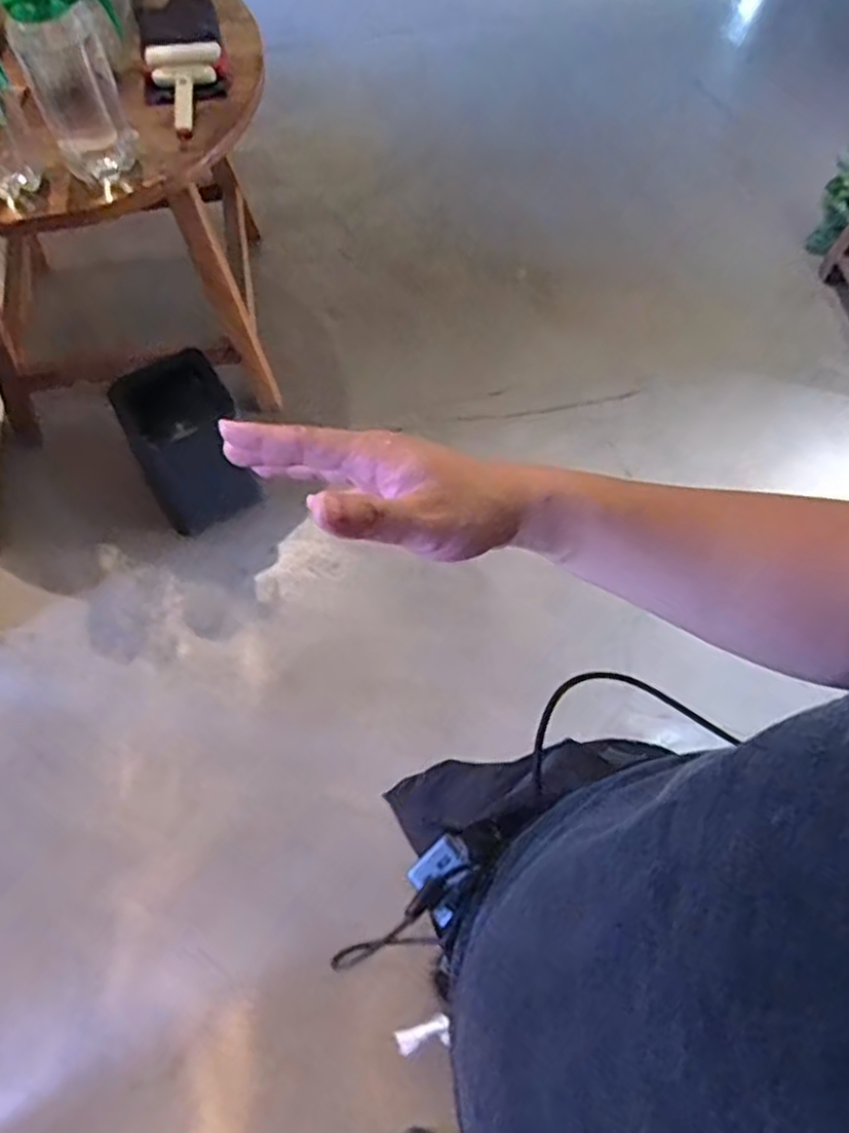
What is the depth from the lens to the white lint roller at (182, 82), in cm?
126.7
